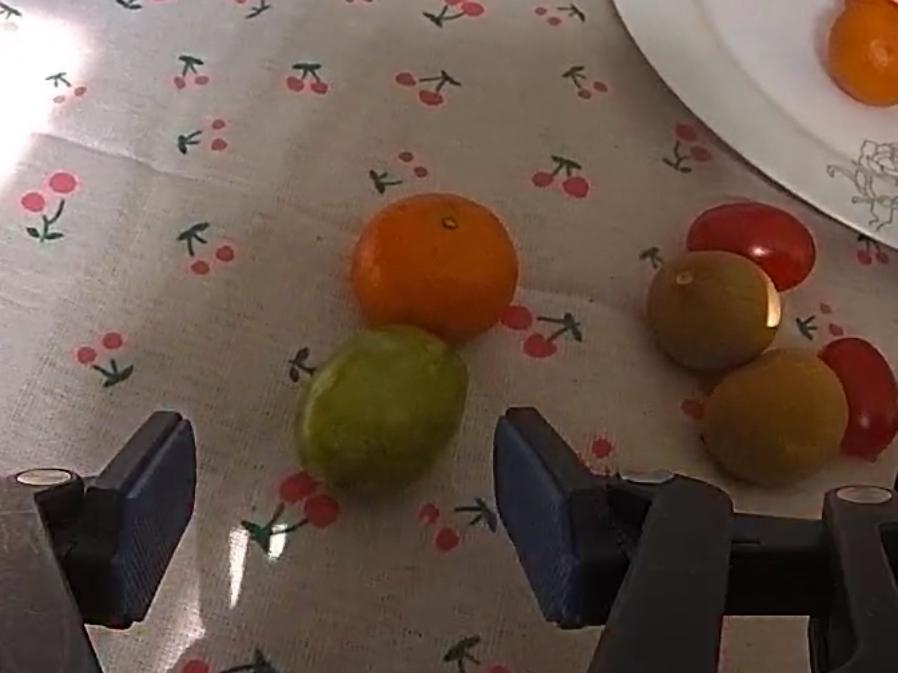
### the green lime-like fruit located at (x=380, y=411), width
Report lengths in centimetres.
2.7 centimeters

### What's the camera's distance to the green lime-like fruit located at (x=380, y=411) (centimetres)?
17.3 centimeters

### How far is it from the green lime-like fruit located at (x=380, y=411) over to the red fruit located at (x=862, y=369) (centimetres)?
10.7 centimeters

